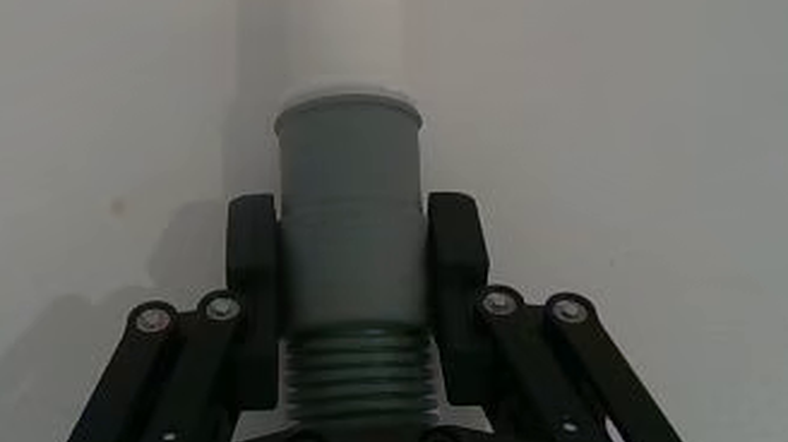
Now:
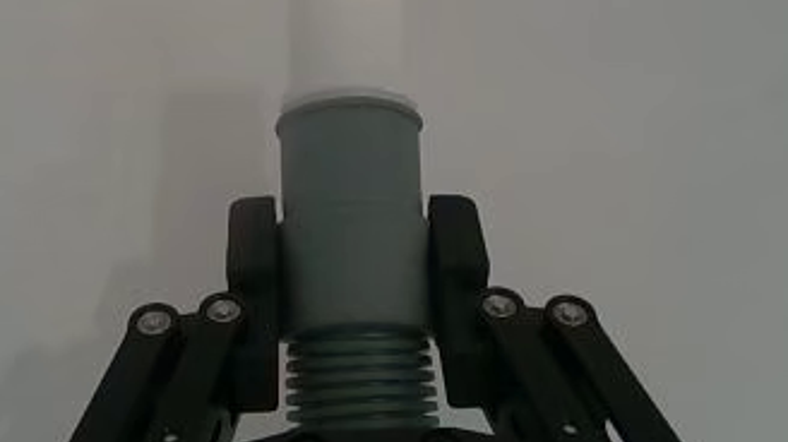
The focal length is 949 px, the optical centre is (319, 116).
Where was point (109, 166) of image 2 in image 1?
[49, 28]
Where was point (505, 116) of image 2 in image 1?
[508, 12]
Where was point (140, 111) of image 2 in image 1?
out of view
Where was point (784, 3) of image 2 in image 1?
out of view
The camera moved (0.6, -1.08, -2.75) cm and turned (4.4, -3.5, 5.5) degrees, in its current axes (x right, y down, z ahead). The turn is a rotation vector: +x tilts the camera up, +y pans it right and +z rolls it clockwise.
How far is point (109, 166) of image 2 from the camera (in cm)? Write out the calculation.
Match in image 1: (49, 28)
Lens distortion: small
Without the rotation = (49, 28) rotated by (-4.4, 3.5, -5.5) degrees = (108, 125)
Parallax in y = 125 - 166 = -41 px
Pixels from centre = 125 - 116 = 9 px
Depth = (focal length * move down - pixels from centre * move ahead) / parallax = (949 * (-1.08) - 9 * (-2.75)) / (-41) = (-1024.92 - (-24.75)) / (-41) = -1000.17 / (-41) = 24.4 cm
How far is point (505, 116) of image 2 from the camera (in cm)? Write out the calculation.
Match in image 1: (508, 12)
Lens distortion: small
Without the rotation = (508, 12) rotated by (-4.4, 3.5, -5.5) degrees = (560, 64)
Parallax in x = 560 - 505 = 55 px
Pixels from centre = 560 - 319 = 241 px
Depth = (focal length * move right - pixels from centre * move ahead) / parallax = (949 * 0.6 - 241 * (-2.75)) / 55 = (569.4 - (-662.75)) / 55 = 1232.15 / 55 = 22.4 cm
